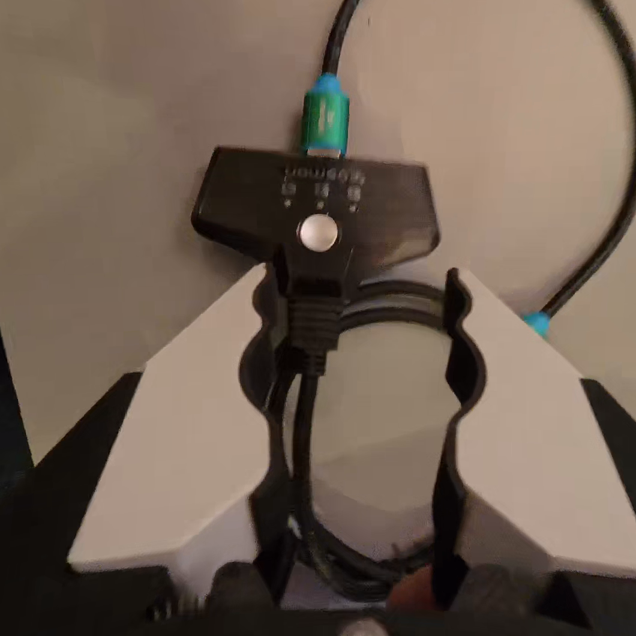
camera-nearest of point (127, 545) and point (2, 230):
point (127, 545)
point (368, 589) camera distance (millimeters):
207
point (290, 130) distance to camera (millimeters):
222
